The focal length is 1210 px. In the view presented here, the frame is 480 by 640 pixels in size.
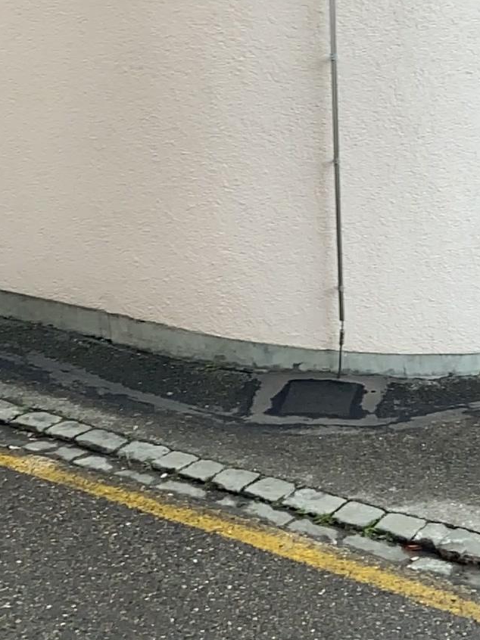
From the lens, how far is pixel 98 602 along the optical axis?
3256mm

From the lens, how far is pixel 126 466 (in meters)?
4.18

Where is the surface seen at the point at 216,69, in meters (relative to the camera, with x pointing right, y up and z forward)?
(-0.09, 0.98, 4.69)

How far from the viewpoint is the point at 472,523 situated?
366 centimetres

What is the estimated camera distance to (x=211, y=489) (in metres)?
3.97

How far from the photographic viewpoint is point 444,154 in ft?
15.6

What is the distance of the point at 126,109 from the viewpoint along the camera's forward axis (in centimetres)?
491

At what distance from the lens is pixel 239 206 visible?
481 cm

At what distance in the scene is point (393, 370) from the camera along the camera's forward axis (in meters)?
4.97

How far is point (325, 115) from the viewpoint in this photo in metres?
4.64
